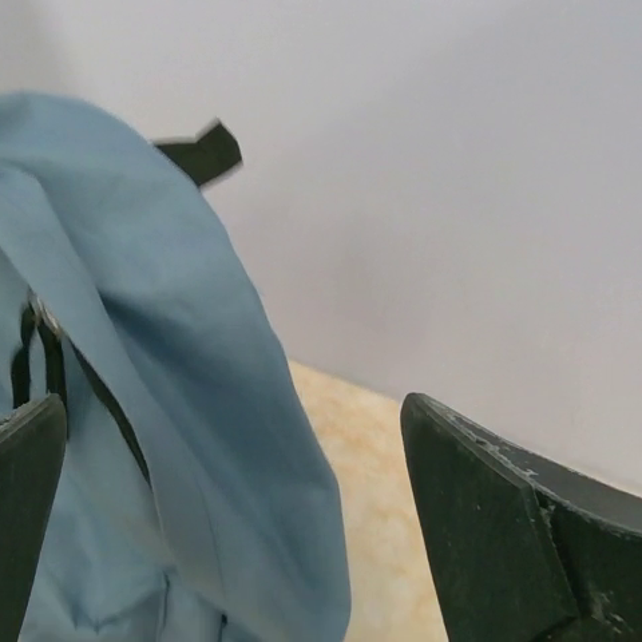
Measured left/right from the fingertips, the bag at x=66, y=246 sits 2.2 in to the left.
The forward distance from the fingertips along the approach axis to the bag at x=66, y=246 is 2.3 in.
